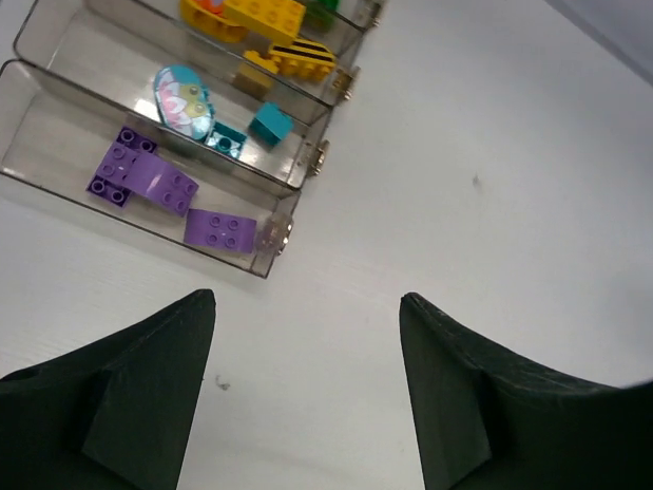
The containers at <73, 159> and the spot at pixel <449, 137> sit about 38 cm from each other.
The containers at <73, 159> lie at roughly 34 cm from the camera.
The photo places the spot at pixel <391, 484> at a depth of 44 cm.
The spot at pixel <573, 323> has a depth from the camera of 54 cm.
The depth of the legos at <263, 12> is 35 cm.
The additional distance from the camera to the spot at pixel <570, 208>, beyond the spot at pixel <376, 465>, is 10 cm.
